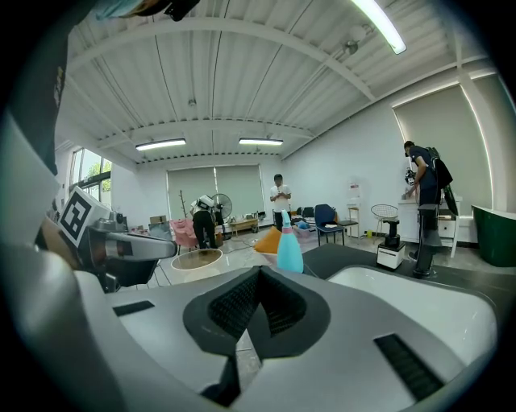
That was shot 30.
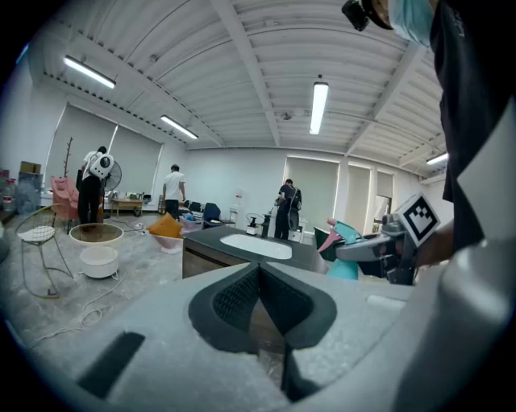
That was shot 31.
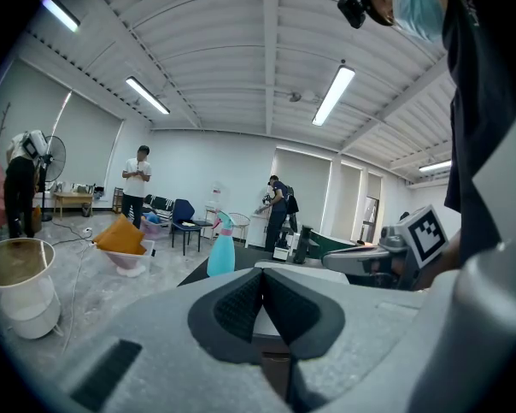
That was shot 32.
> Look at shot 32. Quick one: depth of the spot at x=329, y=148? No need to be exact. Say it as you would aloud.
Two hundred ninety-three centimetres
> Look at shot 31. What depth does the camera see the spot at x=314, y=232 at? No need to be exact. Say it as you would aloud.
Two hundred eighty-eight centimetres
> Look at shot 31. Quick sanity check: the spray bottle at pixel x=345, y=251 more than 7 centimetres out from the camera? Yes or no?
Yes
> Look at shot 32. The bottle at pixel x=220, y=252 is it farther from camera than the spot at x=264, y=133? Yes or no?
No
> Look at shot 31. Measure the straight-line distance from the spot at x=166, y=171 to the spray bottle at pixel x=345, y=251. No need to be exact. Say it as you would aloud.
Five hundred fifty-three centimetres
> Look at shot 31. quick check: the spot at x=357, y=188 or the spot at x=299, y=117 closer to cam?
The spot at x=299, y=117
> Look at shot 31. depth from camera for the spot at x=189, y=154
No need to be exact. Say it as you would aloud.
Four hundred sixty-one centimetres
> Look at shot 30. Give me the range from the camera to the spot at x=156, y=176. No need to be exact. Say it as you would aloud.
Three hundred fifty-seven centimetres
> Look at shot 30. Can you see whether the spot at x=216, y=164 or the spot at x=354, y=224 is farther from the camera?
The spot at x=216, y=164
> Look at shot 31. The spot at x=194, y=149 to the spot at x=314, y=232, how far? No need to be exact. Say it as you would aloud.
Five hundred thirty-six centimetres
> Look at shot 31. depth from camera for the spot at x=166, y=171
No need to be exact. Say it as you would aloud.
Four hundred two centimetres
